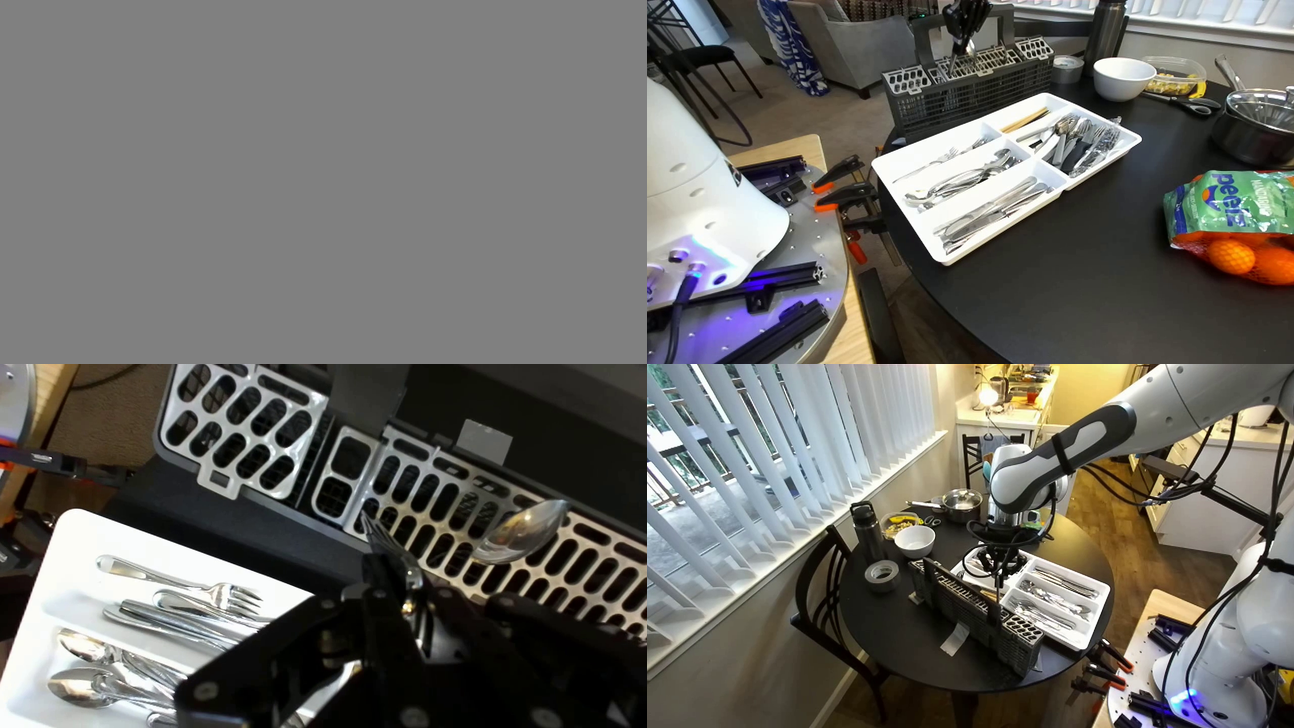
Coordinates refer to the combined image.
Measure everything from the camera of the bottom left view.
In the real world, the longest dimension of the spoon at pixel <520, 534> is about 5.4 centimetres.
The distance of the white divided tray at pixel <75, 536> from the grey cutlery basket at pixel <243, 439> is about 20.8 centimetres.
